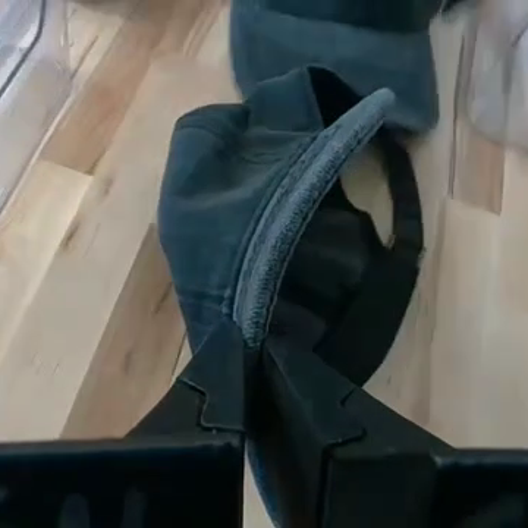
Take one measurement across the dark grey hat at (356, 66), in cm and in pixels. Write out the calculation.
Real size ≈ 15.7 cm
Edges: (233, 66), (433, 66)
Apparent size = 433 - 233 = 200 px
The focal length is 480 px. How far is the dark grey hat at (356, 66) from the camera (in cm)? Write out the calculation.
Depth = focal length · real size / apparent size = 480 · 15.7 / 200 = 37.7 cm
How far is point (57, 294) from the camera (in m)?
0.268
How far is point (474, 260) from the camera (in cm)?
31.1
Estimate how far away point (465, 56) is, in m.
0.383
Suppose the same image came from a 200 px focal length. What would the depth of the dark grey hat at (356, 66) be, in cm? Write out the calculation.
Depth = focal length · real size / apparent size = 200 · 15.7 / 200 = 15.7 cm
